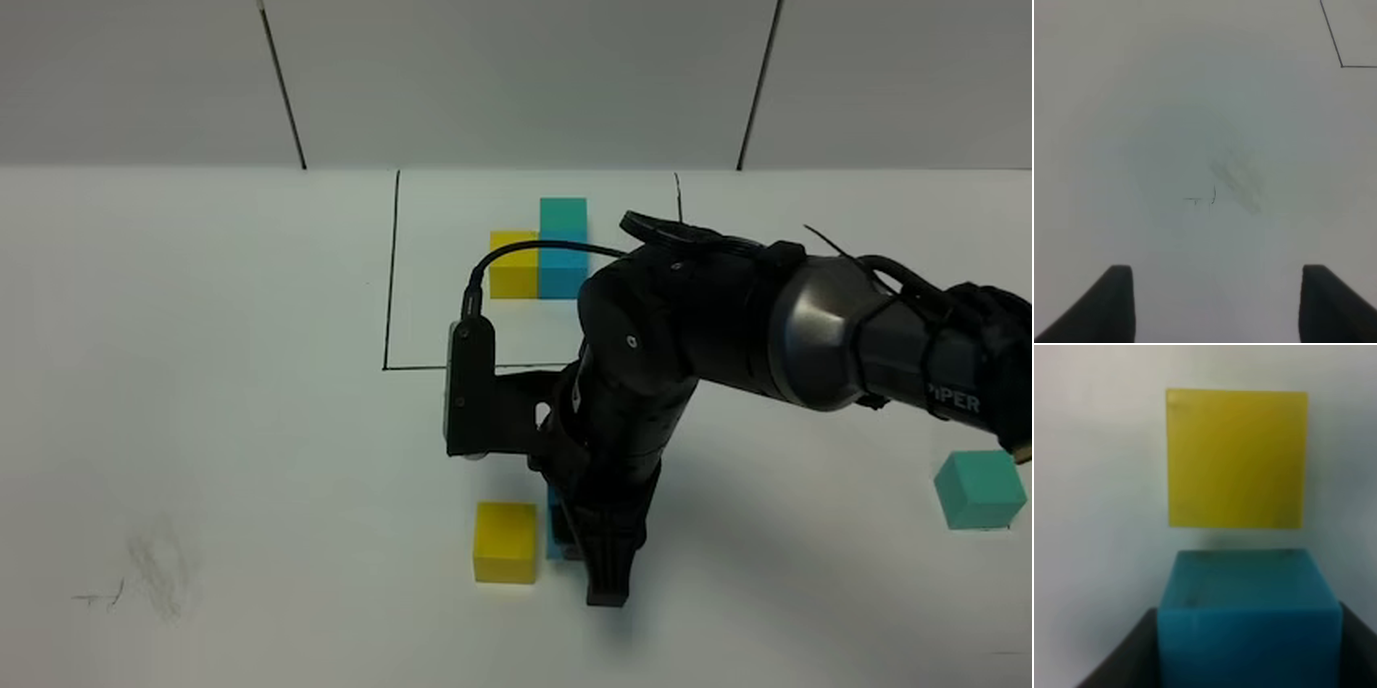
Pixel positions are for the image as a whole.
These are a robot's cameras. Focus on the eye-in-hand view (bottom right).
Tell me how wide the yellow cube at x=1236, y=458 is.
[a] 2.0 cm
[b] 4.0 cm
b

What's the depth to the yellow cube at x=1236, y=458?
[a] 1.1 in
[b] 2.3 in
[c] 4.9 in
c

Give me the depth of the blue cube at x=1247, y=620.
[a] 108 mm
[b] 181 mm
a

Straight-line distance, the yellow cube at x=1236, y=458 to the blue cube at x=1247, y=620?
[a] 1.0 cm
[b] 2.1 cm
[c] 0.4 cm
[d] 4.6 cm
d

